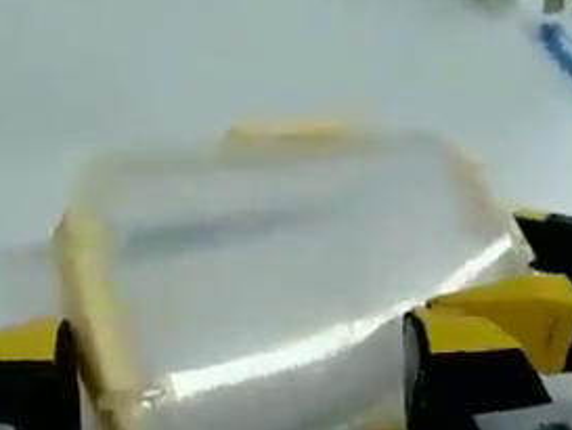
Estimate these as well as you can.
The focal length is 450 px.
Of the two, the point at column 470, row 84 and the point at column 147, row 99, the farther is the point at column 470, row 84.
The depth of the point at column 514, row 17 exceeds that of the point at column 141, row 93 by 43 centimeters.
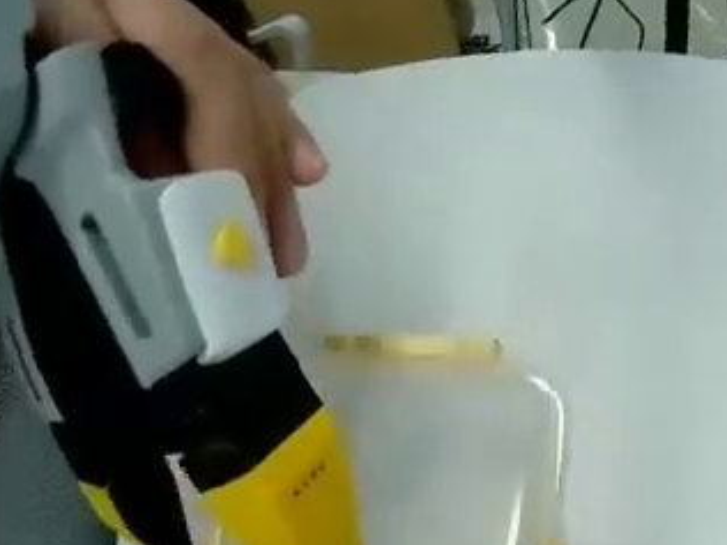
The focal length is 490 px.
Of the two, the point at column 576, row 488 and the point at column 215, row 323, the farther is the point at column 576, row 488.
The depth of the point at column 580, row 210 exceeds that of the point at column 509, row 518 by 9 centimeters.
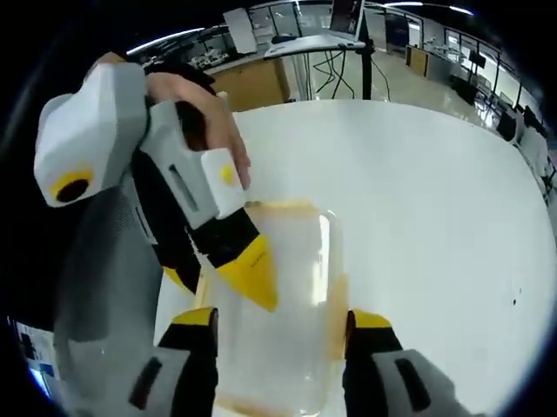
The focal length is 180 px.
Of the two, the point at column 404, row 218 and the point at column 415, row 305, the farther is the point at column 404, row 218.
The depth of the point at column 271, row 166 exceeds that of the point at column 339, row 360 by 15 centimeters.
